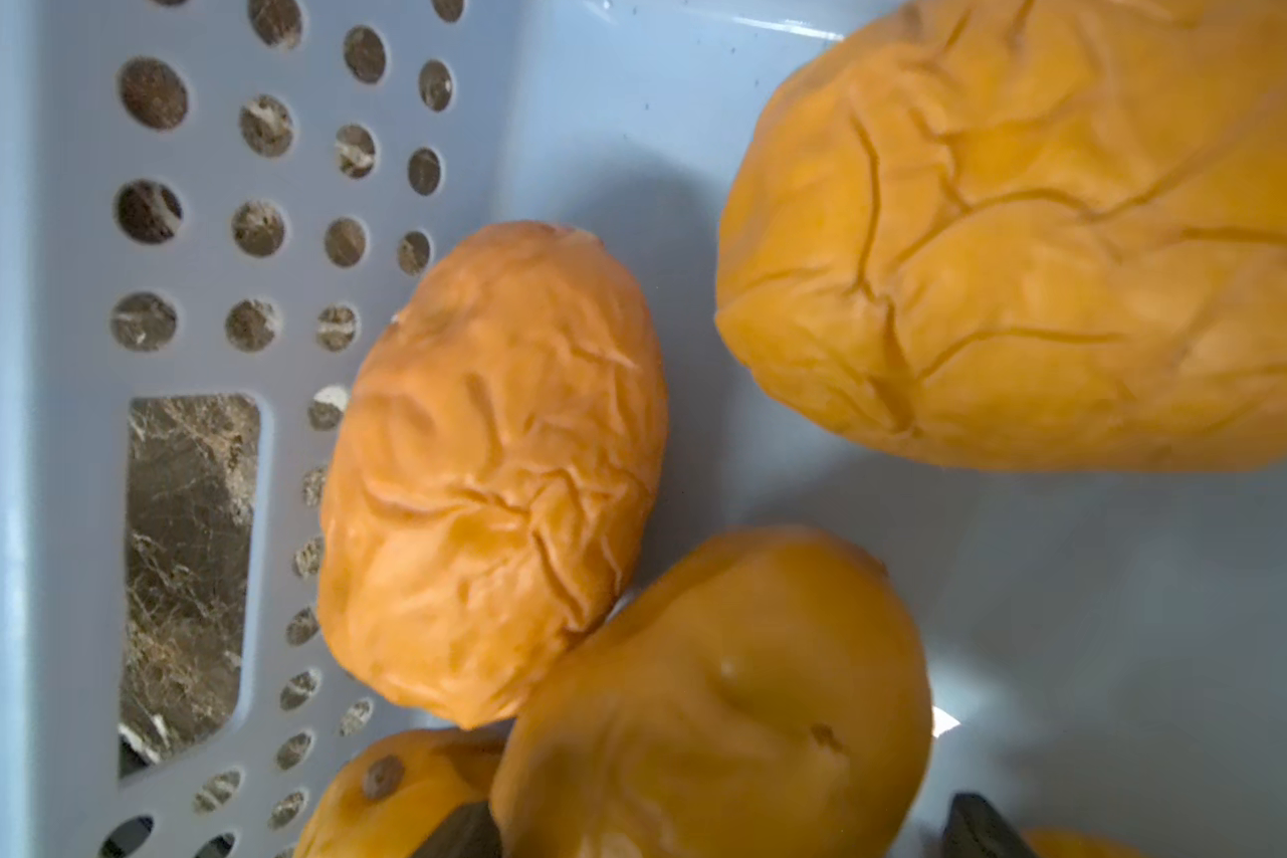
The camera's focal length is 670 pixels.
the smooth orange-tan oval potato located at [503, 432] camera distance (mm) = 102
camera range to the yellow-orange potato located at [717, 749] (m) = 0.085
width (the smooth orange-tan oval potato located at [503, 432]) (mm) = 51
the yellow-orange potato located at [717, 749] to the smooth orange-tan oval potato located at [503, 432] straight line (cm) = 5.3
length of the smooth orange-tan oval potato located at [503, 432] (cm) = 8.2
